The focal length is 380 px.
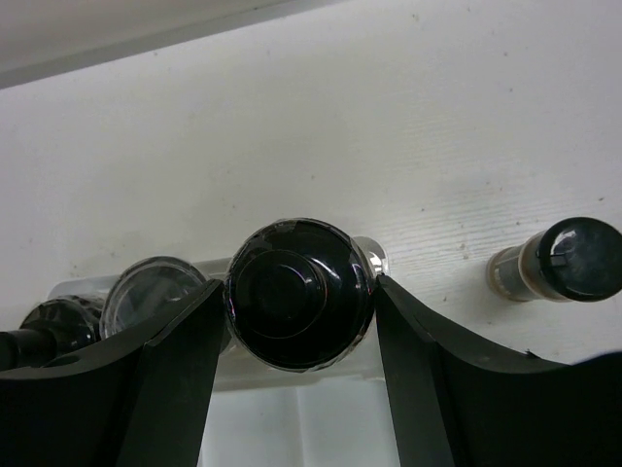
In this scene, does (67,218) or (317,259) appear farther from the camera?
(67,218)

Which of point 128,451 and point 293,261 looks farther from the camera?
point 293,261

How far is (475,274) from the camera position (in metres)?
0.285

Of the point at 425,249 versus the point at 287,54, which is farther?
the point at 287,54

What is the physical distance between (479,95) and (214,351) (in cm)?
29.0

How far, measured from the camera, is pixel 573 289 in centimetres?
17.8

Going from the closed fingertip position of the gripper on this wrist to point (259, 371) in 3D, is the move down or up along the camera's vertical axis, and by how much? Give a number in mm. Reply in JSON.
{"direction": "down", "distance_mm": 85}

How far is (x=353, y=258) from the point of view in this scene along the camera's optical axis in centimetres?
14.2

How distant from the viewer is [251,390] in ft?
0.967

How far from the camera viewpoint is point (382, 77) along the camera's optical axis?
1.071ft

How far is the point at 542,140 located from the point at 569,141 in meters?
0.019

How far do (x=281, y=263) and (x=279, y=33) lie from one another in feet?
0.973

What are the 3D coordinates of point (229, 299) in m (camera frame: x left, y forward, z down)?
(0.031, 0.142, 0.023)

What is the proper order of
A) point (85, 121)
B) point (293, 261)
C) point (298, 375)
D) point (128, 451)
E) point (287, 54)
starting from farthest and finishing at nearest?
1. point (85, 121)
2. point (287, 54)
3. point (298, 375)
4. point (293, 261)
5. point (128, 451)

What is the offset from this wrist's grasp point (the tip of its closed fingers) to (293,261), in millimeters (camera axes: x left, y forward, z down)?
(1, -16, -11)

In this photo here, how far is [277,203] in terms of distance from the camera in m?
0.323

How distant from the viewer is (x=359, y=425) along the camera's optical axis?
27.7 centimetres

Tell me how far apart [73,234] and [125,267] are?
2.60 inches

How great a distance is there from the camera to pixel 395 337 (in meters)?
0.114

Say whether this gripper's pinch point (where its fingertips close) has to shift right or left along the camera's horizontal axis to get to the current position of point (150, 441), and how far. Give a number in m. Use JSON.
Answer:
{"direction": "left", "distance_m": 0.030}

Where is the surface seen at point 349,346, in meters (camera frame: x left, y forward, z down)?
(-0.013, 0.139, 0.040)

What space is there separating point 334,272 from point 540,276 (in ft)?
0.386

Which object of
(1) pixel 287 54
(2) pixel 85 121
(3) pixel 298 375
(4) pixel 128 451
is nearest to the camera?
(4) pixel 128 451

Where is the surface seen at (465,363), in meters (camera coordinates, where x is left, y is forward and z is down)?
(-0.027, 0.067, 0.022)

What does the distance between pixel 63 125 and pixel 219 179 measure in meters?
0.184

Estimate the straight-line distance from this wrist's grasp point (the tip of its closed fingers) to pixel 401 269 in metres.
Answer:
0.164

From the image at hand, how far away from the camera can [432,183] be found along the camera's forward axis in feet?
0.994
